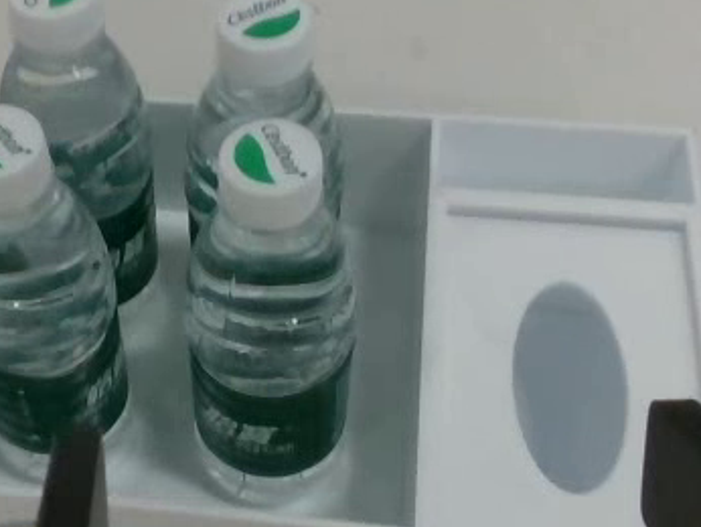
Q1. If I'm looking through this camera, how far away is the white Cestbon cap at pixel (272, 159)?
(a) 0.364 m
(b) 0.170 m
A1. (a) 0.364 m

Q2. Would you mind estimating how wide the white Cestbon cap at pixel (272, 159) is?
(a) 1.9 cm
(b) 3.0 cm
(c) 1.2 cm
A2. (b) 3.0 cm

